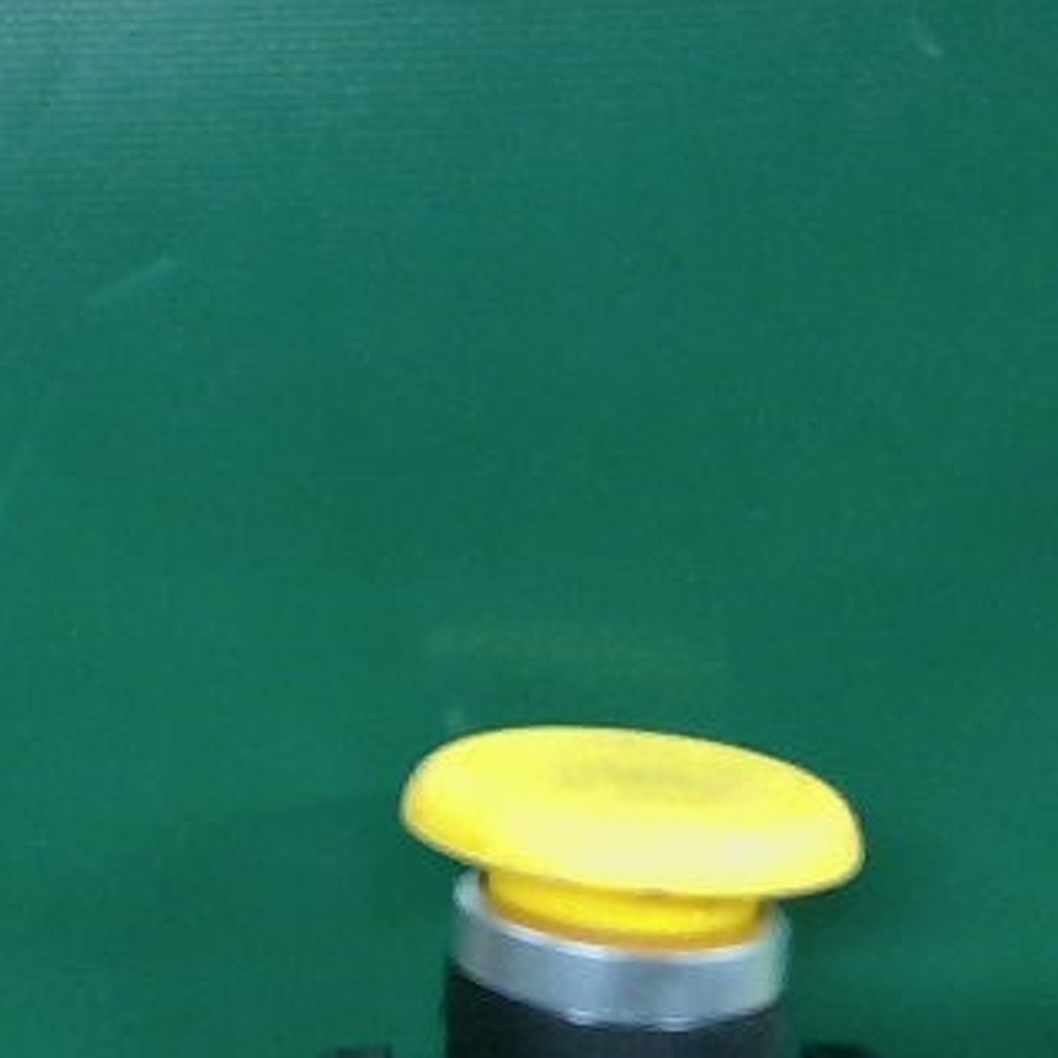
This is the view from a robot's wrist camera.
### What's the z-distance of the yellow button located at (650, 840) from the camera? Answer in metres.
0.139 m

